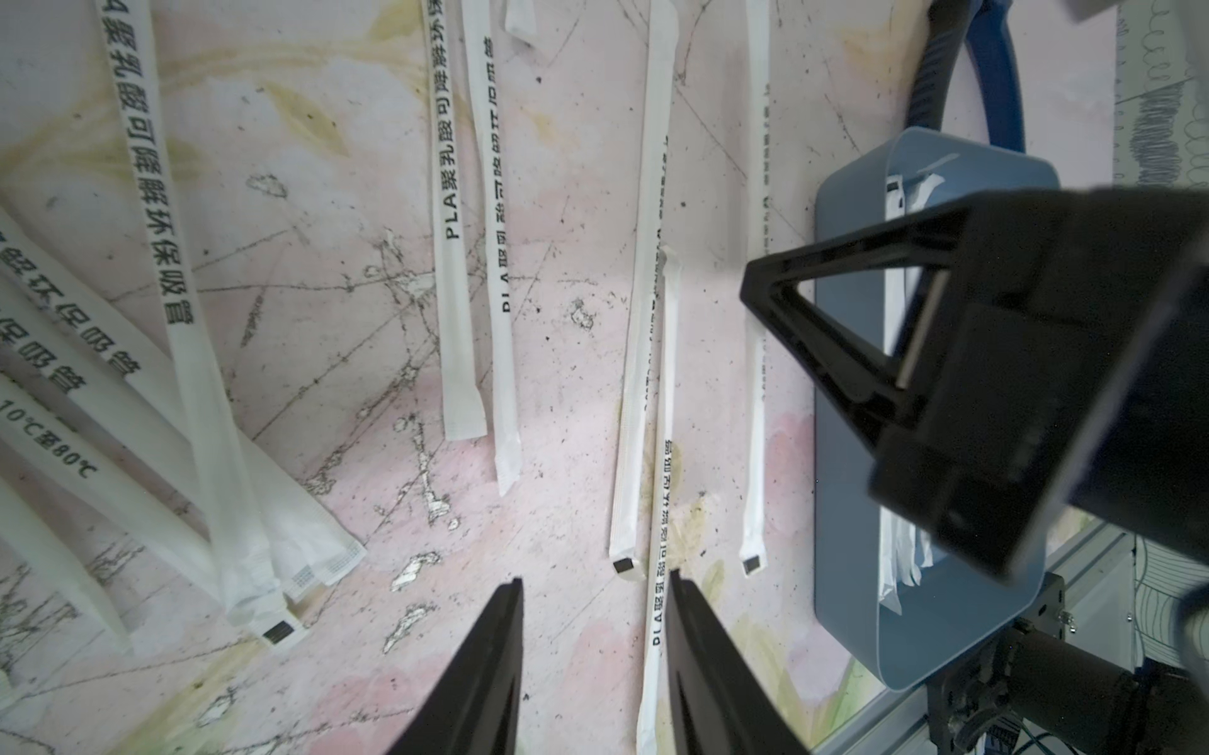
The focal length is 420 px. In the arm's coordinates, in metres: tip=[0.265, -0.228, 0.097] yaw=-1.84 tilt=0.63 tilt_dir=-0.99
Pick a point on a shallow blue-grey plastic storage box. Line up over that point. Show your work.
Shallow blue-grey plastic storage box: at (959, 604)
Going straight down, the gripper lands at: (509, 501)
Offset right in the picture: about 0.291 m
Offset up in the picture: about -0.095 m
Picture right, in the arm's axes = (cos(yaw), sin(yaw)) = (cos(-1.84), sin(-1.84)) = (-0.266, -0.964)
Picture up, in the arm's axes = (-sin(yaw), cos(yaw)) = (0.964, -0.266)
Move = offset right * picture right + offset up * picture up = 0.291 * (-0.266, -0.964) + (-0.095) * (0.964, -0.266) = (-0.169, -0.255) m
Goal = tip + move = (0.265, -0.228) + (-0.169, -0.255) = (0.096, -0.483) m
Length of the move = sqrt((-0.169)^2 + (-0.255)^2) = 0.306 m
Lined up before the move (within 0.02 m)? 0.306 >= 0.02, so no
